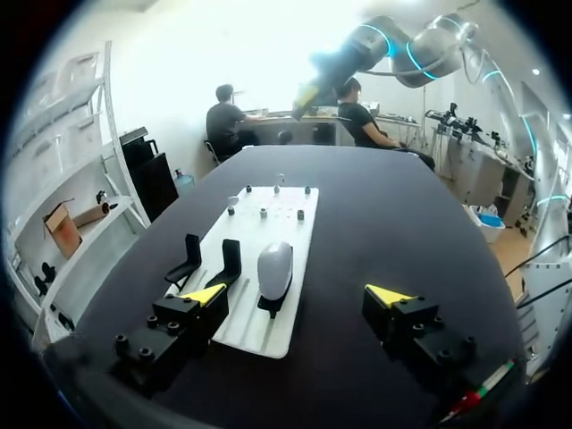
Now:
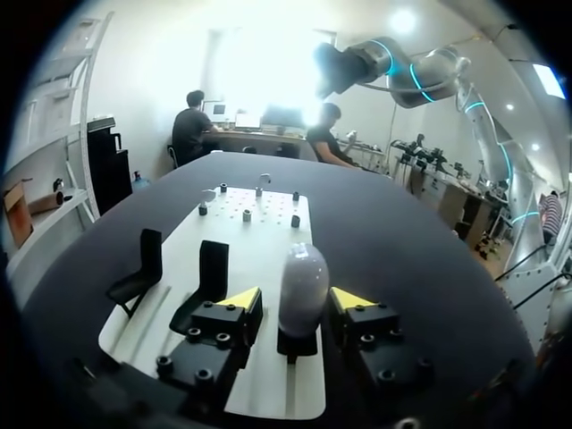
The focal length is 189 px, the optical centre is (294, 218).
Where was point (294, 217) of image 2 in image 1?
[299, 212]
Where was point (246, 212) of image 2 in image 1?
[262, 210]
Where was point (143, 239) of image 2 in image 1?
[187, 241]
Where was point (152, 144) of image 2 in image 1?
[188, 142]
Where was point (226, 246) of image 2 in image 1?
[238, 242]
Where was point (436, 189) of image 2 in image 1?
[473, 160]
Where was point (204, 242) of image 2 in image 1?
[224, 240]
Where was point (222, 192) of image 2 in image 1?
[248, 192]
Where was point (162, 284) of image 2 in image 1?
[201, 269]
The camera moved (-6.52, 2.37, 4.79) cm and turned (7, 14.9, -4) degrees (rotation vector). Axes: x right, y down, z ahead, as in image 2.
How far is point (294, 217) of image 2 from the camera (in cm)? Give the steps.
Match in image 1: (299, 212)
Lens distortion: small
Without the rotation = (299, 212) rotated by (-7, -14.9, 4) degrees = (249, 234)
Disparity in x = 249 - 294 = -45 px
Pixels from centre = 249 - 294 = -45 px
Depth = (focal length * move right - pixels from centre * move ahead) / disparity = (189 * (-6.52) - (-45) * 4.79) / (-45) = (-1232.28 - (-215.55)) / (-45) = -1016.73 / (-45) = 22.6 cm
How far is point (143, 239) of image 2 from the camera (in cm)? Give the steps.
Match in image 1: (187, 241)
Lens distortion: too large to triangulate
Depth ≈ 11.4 cm
